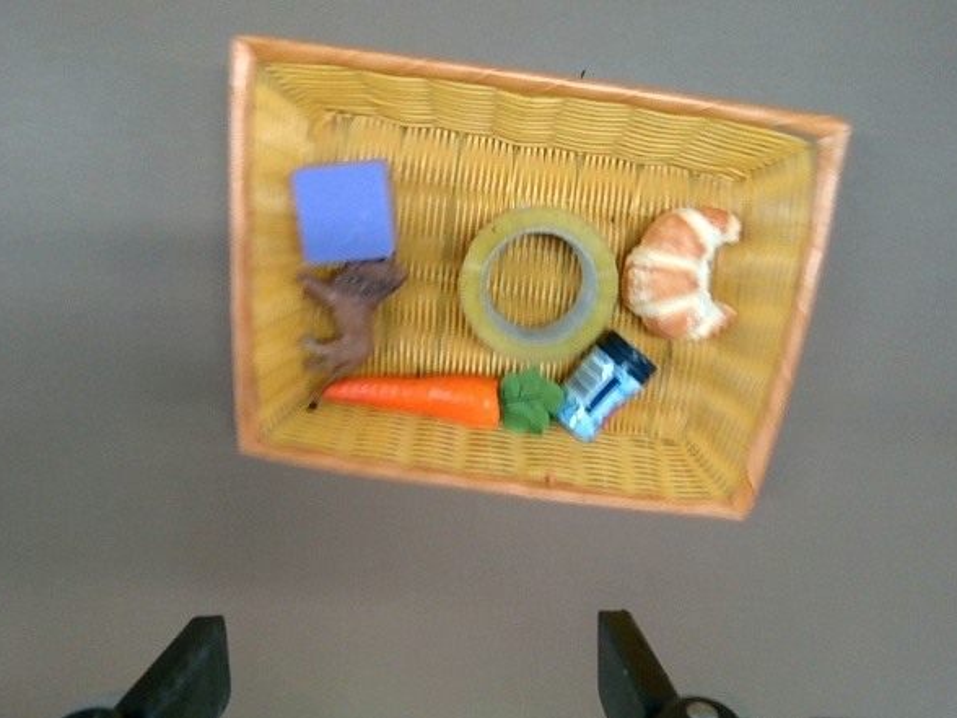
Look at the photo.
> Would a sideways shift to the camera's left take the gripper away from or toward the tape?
Away from
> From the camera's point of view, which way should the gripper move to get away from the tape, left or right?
Left
